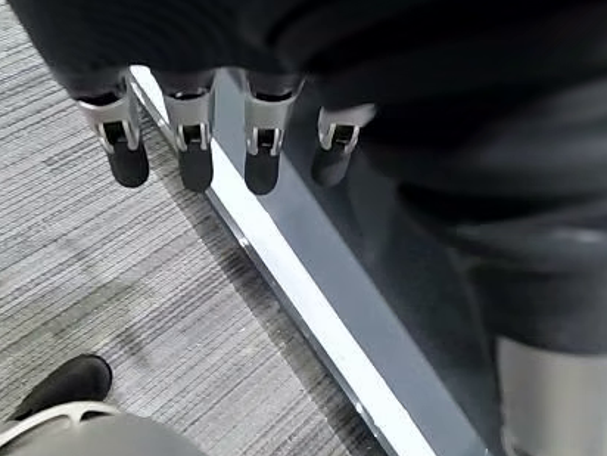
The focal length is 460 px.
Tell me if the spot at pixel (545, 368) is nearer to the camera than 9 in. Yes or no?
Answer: Yes.
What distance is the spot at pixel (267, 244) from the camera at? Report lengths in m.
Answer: 0.500
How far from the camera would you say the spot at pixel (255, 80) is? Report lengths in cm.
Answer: 11.2
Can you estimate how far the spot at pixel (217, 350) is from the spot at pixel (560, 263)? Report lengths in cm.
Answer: 56.7
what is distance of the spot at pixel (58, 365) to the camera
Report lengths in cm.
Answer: 51.6
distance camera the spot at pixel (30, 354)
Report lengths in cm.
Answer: 50.6
